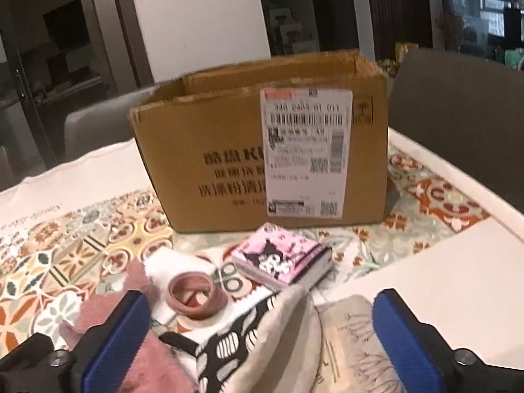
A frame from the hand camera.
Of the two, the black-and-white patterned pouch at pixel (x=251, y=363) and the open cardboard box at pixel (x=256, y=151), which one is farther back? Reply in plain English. Comparing the open cardboard box at pixel (x=256, y=151) and the black-and-white patterned pouch at pixel (x=251, y=363), the more distant object is the open cardboard box.
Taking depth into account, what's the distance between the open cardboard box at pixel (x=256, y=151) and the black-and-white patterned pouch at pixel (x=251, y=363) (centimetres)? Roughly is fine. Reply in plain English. Measured in 3D, the distance from the open cardboard box at pixel (x=256, y=151) to the black-and-white patterned pouch at pixel (x=251, y=363) is 18 centimetres.
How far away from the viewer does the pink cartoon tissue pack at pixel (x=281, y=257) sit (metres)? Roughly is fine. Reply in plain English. Along the camera's viewing axis, the pink cartoon tissue pack at pixel (x=281, y=257) is 0.25 metres out.
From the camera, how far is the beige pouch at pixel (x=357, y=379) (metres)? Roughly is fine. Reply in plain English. In camera coordinates, the beige pouch at pixel (x=357, y=379) has a depth of 0.16 metres.
